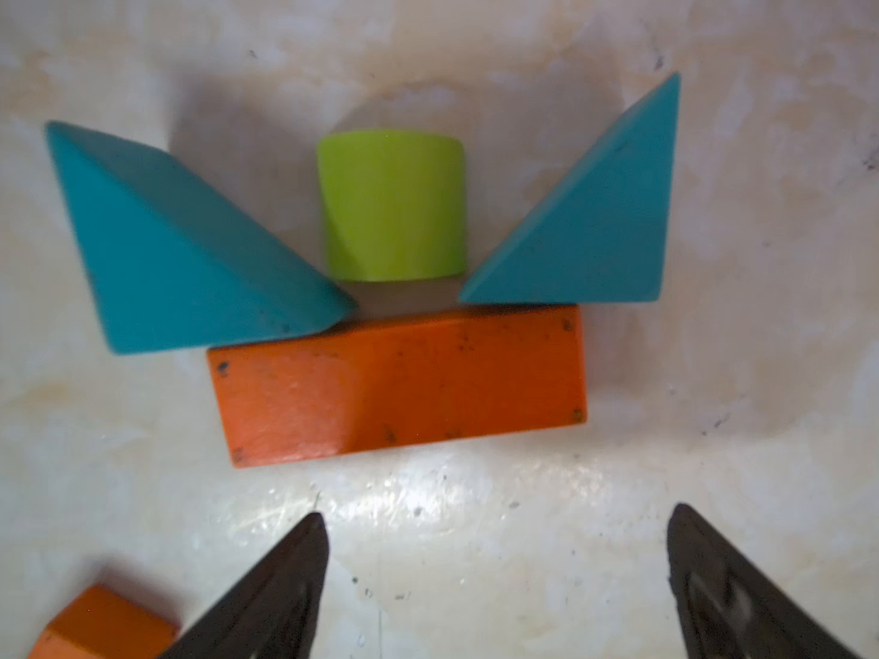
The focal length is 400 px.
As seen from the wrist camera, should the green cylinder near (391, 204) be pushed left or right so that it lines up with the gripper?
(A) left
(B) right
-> B
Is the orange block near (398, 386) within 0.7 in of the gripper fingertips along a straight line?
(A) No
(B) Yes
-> A
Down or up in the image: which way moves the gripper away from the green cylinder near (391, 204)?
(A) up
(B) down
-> B
